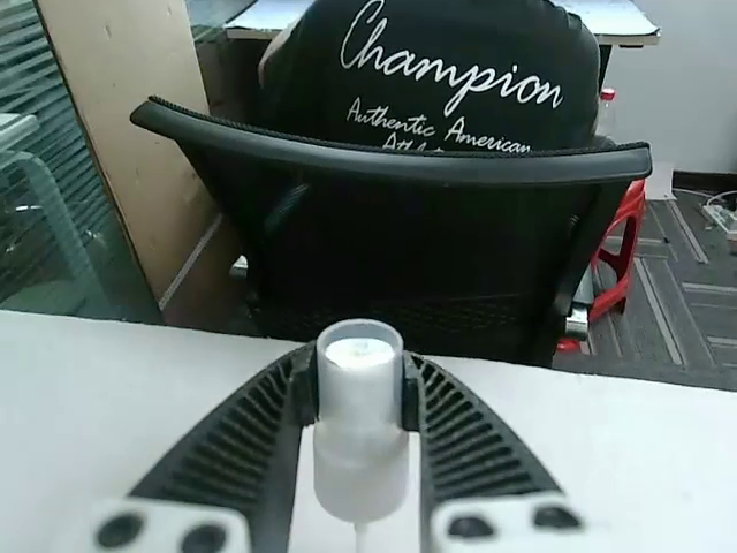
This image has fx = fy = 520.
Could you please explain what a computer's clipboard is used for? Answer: It temporarily holds copied or cut content so that it can be pasted elsewhere.
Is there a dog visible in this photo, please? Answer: No, there isn't.
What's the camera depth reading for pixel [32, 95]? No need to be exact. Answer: 980 mm
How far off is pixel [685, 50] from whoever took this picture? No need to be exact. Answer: 1528 mm
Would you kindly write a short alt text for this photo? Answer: A gripper holds a translucent white cylindrical object above a white surface, with a person in a dark Champion shirt seated in the background.
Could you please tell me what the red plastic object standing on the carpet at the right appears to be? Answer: It appears to be a plastic stool.
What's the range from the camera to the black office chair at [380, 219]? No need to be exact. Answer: 523 mm
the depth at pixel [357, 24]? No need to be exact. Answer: 614 mm
